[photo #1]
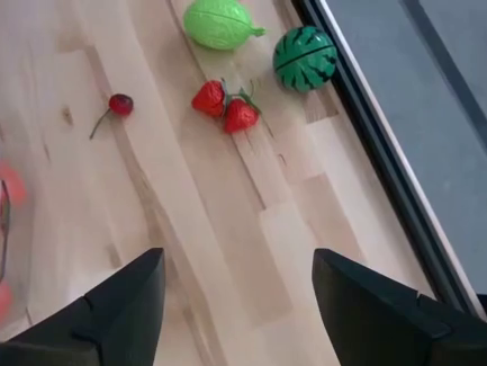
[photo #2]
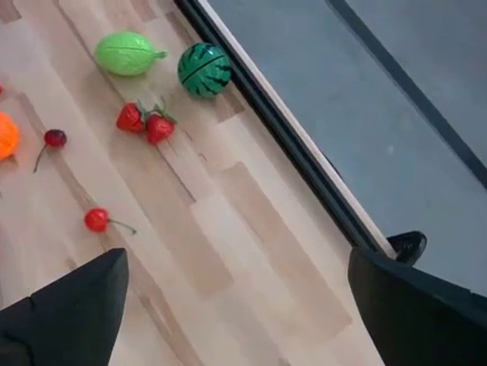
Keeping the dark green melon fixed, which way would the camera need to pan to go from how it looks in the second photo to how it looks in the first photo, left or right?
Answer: left
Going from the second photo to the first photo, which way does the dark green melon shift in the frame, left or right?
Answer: right
